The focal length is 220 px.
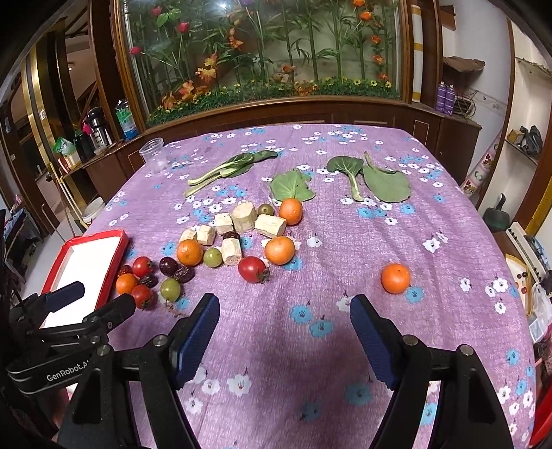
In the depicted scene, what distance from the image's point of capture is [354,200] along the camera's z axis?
0.34m

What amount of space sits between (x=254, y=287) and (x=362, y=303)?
16.8 centimetres

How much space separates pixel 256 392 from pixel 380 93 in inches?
60.09

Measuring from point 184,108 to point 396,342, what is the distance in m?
1.54

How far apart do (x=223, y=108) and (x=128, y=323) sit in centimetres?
128.1

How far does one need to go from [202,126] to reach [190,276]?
4.122 ft

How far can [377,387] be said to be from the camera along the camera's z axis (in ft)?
0.46

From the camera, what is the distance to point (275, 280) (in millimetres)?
244

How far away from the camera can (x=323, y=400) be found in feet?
0.46

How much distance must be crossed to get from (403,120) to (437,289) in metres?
1.38

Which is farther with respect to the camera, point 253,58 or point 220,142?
point 253,58

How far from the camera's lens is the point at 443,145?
3.413 ft

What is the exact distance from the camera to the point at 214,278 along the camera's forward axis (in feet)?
0.84

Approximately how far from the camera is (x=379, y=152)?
18.26 inches

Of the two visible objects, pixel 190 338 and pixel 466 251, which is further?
pixel 466 251

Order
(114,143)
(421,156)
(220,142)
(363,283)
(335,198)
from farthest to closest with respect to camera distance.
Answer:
(114,143)
(220,142)
(421,156)
(335,198)
(363,283)

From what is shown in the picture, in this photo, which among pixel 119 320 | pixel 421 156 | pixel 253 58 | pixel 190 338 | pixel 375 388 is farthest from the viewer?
pixel 253 58

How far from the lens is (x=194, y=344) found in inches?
2.78

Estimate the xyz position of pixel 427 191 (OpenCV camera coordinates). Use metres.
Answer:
(0.287, -0.067, 0.335)

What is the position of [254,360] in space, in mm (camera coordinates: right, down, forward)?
(-22, 129, 178)

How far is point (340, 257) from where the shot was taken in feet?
0.84

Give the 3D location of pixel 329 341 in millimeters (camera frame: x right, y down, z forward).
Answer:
(51, 112, 182)

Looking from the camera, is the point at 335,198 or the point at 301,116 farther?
the point at 301,116
